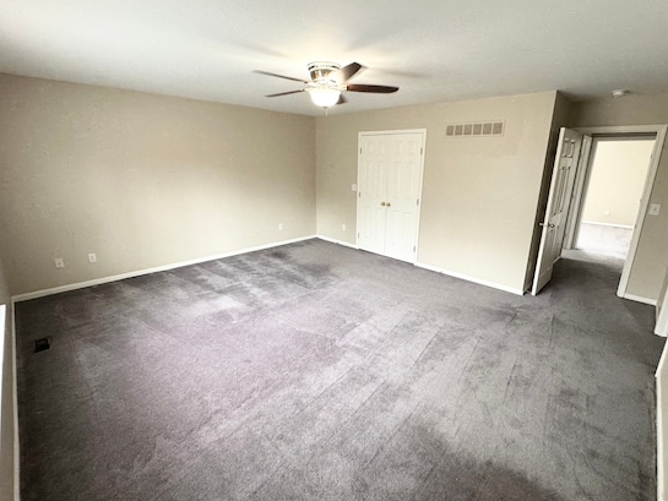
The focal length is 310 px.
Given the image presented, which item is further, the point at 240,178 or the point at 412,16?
the point at 240,178

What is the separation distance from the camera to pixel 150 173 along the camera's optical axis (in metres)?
4.22

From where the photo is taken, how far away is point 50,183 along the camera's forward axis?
3621 mm

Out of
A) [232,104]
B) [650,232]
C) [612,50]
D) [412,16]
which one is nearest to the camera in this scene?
[412,16]

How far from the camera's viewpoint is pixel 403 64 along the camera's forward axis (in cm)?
240

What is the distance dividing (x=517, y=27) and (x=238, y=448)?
9.57 ft

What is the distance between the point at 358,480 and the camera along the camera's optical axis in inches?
64.6

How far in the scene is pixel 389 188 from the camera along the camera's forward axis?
4.91 m

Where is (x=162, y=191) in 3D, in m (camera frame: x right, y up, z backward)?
(-2.34, 0.83, -4.38)

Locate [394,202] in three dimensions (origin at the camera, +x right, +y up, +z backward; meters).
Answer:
(1.01, 0.79, -4.89)

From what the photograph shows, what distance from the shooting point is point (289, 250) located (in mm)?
5601

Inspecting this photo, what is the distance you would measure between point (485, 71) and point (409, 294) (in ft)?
8.18

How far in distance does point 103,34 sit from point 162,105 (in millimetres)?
2217

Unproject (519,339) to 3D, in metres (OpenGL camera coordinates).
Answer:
(1.77, -0.84, -2.80)

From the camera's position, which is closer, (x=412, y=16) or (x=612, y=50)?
(x=412, y=16)

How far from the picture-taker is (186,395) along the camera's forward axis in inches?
89.4

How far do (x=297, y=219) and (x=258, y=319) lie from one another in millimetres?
3080

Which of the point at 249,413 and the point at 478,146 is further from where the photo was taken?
the point at 478,146

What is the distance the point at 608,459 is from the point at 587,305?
7.61 feet

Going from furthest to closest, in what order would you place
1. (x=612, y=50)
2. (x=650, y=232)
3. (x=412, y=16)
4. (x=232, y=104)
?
(x=232, y=104), (x=650, y=232), (x=612, y=50), (x=412, y=16)

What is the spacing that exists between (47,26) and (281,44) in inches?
55.5

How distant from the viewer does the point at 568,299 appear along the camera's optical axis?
356 centimetres

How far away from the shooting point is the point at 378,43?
78.2 inches
